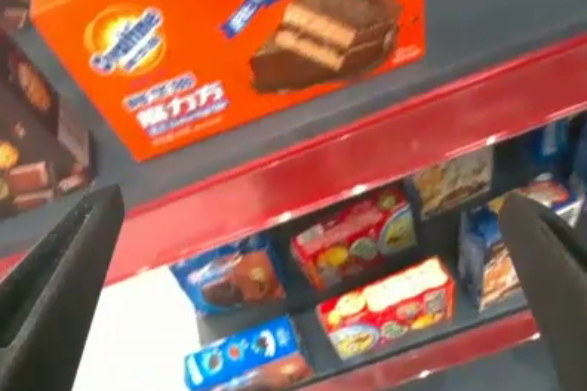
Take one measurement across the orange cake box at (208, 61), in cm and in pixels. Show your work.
Actual span ≈ 17.8 cm
Opposite edges: (61, 61), (409, 61)
Apparent span = 409 − 61 = 348 px
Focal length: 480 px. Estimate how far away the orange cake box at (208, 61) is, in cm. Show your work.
Distance = focal length × actual span ÷ apparent span = 480 × 17.8 ÷ 348 = 24.6 cm
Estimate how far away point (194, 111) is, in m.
0.26
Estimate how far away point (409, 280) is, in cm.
54.2
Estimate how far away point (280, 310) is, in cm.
65.9
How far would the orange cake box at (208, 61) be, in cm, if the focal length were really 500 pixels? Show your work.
Distance = focal length × actual span ÷ apparent span = 500 × 17.8 ÷ 348 = 25.6 cm
